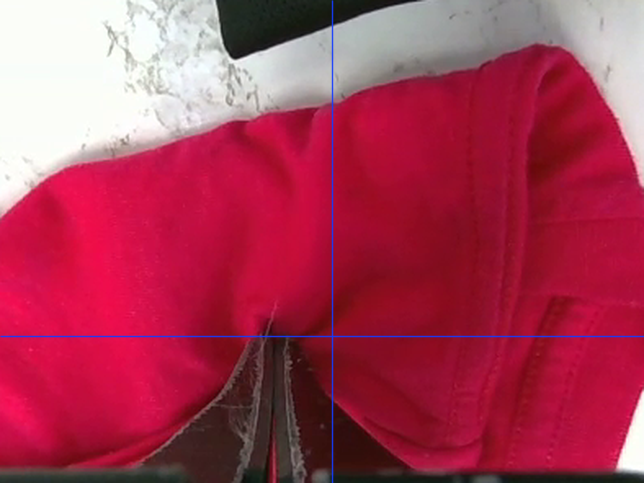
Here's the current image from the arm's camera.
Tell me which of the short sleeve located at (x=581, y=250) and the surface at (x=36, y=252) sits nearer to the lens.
Checking the short sleeve located at (x=581, y=250) against the surface at (x=36, y=252), the one with less depth is the short sleeve located at (x=581, y=250).
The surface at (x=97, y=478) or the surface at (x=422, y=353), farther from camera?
Of the surface at (x=97, y=478) and the surface at (x=422, y=353), the one with the larger depth is the surface at (x=422, y=353).
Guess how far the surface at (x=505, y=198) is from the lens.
From the lens, the surface at (x=505, y=198) is about 12.4cm away.
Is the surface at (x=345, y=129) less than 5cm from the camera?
no
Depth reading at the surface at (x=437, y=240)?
In this image, the depth of the surface at (x=437, y=240) is roughly 13.2cm.
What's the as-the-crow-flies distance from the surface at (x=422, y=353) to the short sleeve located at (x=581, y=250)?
In the real scene, the surface at (x=422, y=353) and the short sleeve located at (x=581, y=250) are separated by 3.8cm, point to point.
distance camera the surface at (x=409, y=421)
From where the picture was taken, the surface at (x=409, y=421) is about 14.1cm away.
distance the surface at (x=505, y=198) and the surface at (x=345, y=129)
The direct distance between the surface at (x=505, y=198) and the surface at (x=345, y=129) works out to 3.4cm.
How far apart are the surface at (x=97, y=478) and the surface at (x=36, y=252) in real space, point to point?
Measured point to point, the surface at (x=97, y=478) and the surface at (x=36, y=252) are 13.3cm apart.
